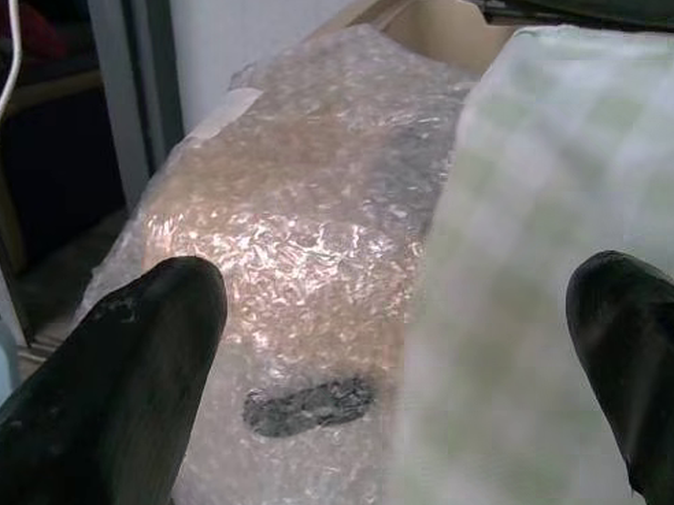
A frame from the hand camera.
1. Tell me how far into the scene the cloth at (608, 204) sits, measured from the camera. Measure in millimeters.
The depth is 156 millimeters.
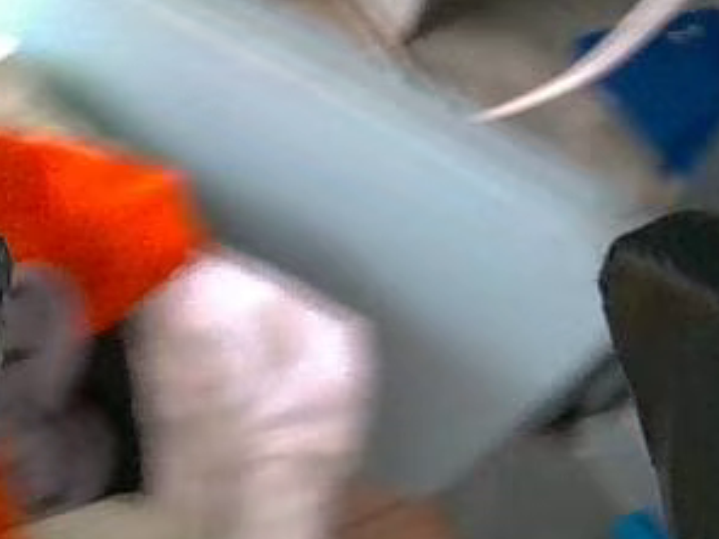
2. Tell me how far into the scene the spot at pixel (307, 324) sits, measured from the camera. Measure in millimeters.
The depth is 287 millimeters.
